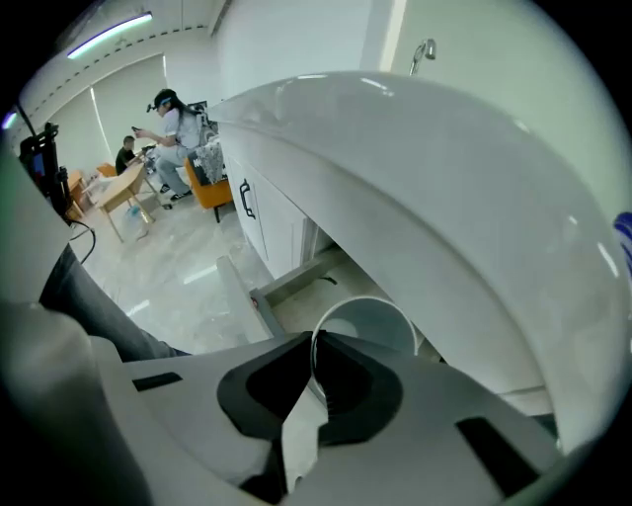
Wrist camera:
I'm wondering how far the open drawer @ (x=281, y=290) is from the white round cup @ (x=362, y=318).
14 centimetres
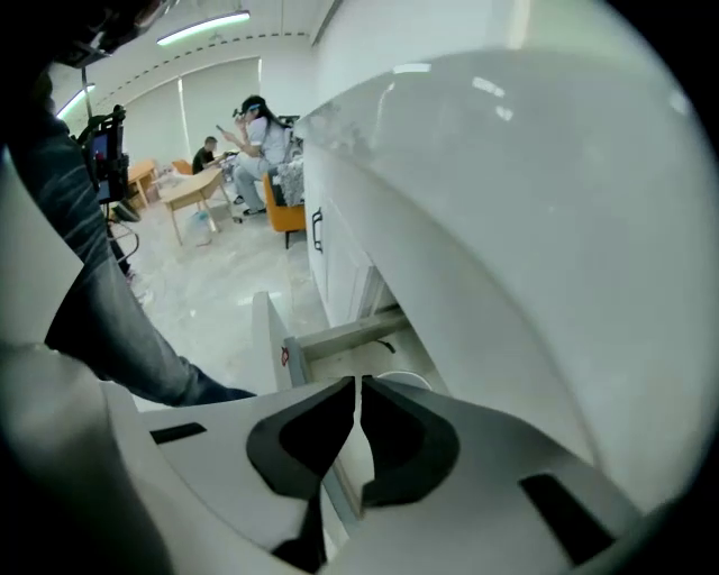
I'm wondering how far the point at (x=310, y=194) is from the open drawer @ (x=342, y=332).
49 centimetres
